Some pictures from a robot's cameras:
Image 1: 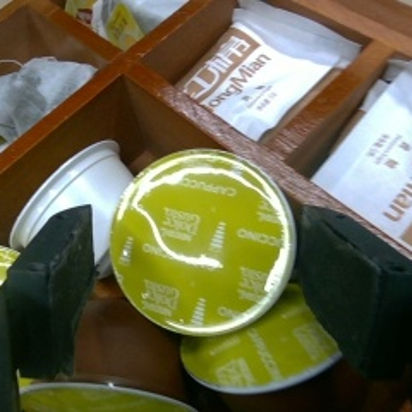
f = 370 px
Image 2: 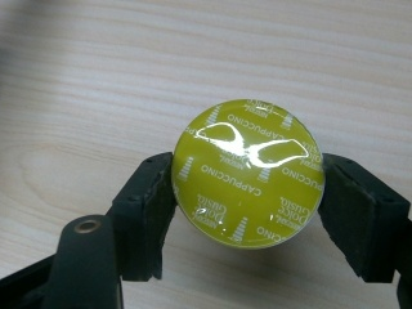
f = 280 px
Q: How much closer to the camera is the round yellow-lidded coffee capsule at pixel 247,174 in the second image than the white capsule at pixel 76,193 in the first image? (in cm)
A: 3 cm.
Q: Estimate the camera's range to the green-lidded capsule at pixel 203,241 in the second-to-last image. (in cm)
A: Approximately 11 cm.
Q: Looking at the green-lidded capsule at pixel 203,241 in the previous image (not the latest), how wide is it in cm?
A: Approximately 5 cm.
